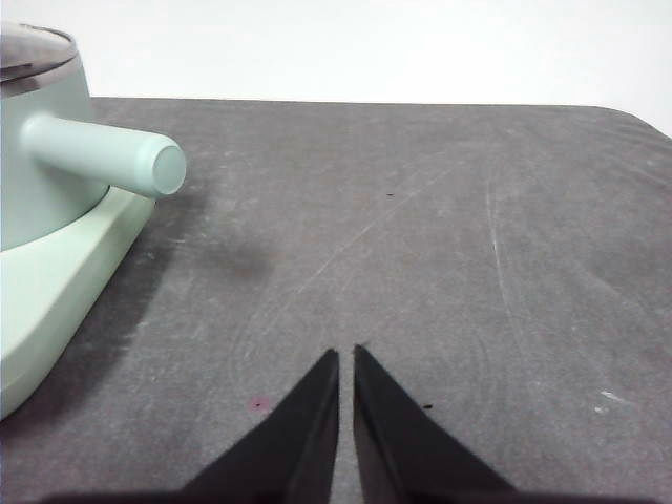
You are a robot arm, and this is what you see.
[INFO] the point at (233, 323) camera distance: 30.0 cm
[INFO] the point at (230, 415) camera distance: 24.4 cm
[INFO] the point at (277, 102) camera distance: 67.3 cm
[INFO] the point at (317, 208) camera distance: 42.6 cm
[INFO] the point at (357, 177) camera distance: 48.1 cm
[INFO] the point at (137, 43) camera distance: 64.0 cm
